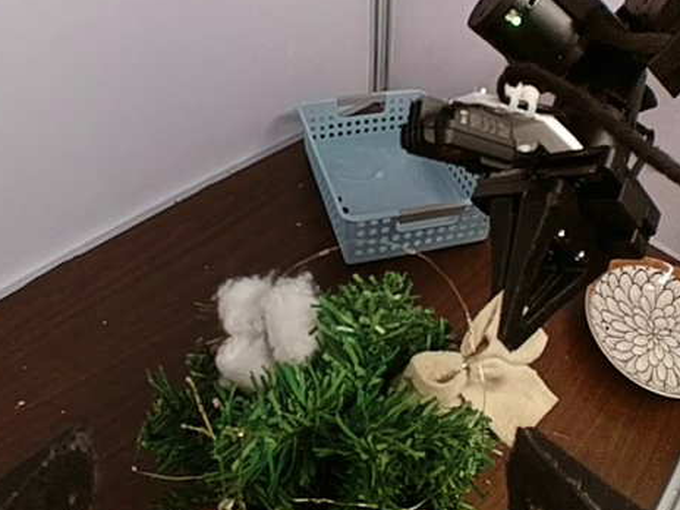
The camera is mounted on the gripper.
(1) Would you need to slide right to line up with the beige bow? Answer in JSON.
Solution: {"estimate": true}
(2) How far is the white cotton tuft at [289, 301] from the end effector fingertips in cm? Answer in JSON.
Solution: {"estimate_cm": 13.1}
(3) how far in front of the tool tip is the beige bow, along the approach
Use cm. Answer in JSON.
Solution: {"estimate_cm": 11.2}
